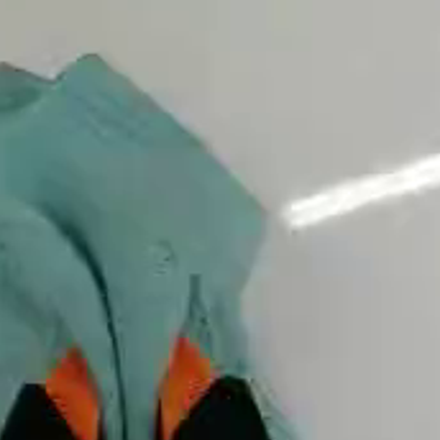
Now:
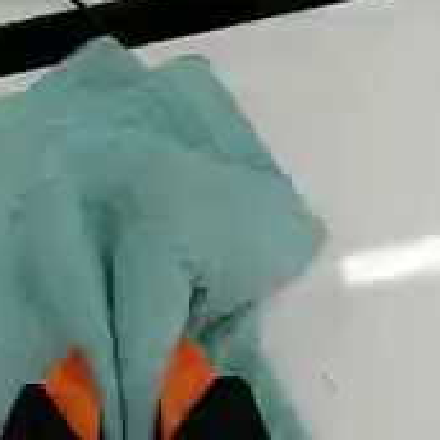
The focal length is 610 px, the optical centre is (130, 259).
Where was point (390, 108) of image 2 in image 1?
out of view
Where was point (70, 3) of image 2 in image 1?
out of view
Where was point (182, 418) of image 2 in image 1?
on the gripper
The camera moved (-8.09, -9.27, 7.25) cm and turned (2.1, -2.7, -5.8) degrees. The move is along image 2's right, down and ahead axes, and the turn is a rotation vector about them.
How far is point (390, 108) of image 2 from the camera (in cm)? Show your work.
Same point in image 1: out of view, so can't triangulate
Depth by eye ≈ 26.5 cm
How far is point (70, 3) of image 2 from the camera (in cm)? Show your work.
Same point in image 1: out of view, so can't triangulate
Depth by eye ≈ 29.7 cm
